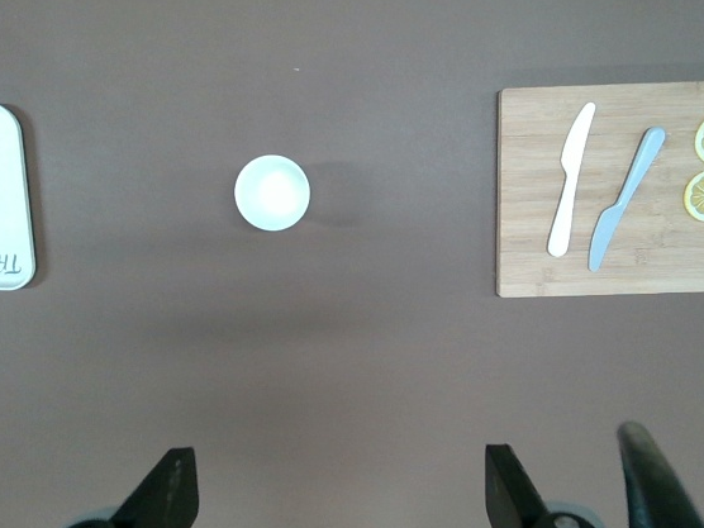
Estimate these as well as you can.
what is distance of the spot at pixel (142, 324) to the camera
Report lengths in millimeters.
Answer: 618 mm
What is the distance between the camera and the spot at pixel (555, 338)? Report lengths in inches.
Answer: 23.2 in
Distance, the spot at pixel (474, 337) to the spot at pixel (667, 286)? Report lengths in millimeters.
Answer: 234 mm
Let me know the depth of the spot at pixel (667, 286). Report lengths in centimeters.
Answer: 55.8 cm
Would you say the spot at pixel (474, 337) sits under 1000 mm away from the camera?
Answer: Yes
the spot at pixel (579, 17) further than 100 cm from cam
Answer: No
